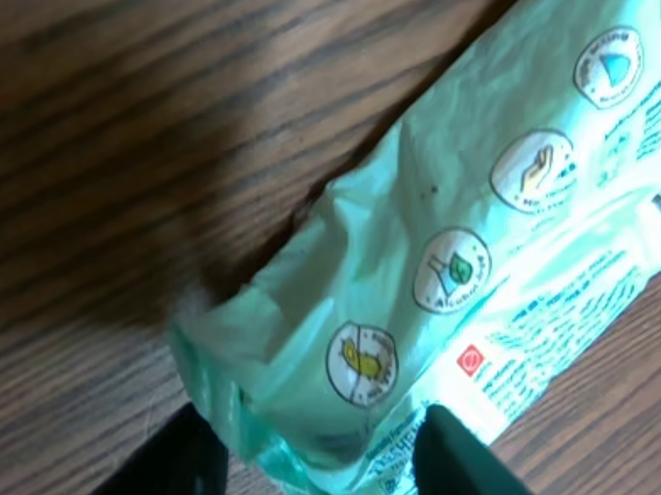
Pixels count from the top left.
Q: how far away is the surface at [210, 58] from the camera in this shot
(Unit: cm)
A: About 9.3 cm
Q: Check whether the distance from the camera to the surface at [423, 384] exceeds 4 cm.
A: Yes
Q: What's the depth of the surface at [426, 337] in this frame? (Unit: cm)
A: About 9.1 cm
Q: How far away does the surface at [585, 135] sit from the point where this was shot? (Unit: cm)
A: About 9.2 cm
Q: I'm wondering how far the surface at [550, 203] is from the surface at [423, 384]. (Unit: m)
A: About 0.037 m
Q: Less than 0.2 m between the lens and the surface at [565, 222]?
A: Yes
